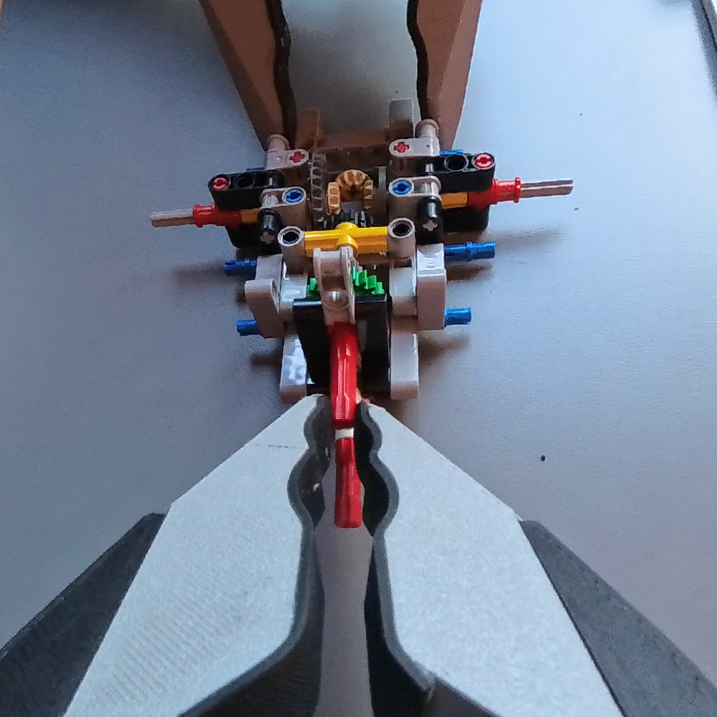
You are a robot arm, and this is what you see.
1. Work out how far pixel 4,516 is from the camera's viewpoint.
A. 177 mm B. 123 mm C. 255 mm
A. 177 mm
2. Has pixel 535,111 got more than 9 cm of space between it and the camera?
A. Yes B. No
A. Yes
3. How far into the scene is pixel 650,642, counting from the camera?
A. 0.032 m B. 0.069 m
B. 0.069 m
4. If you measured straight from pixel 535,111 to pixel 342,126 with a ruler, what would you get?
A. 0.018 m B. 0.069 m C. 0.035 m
B. 0.069 m
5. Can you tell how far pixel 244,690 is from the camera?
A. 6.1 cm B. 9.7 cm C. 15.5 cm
A. 6.1 cm
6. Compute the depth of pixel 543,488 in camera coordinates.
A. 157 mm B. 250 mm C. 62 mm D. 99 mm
A. 157 mm
